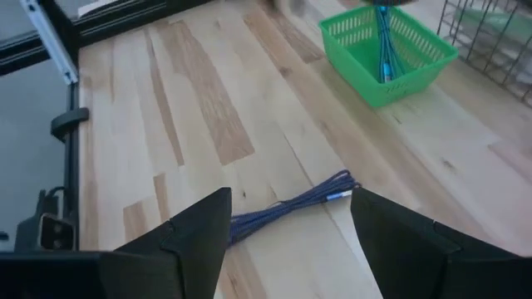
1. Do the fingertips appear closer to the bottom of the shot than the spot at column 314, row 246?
No.
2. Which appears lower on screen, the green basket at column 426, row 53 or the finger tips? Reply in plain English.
In the shot, the finger tips appear lower than the green basket at column 426, row 53.
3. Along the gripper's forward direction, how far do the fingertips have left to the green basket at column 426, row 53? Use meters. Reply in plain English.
Counting only the direction the gripper points, the green basket at column 426, row 53 is ahead of the jaw tips by 0.280 m.
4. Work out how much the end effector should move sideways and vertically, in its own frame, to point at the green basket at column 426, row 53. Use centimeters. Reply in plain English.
The sideways and vertical offset from the gripper's axis to the green basket at column 426, row 53 is 19.9 cm right and 5.3 cm up.
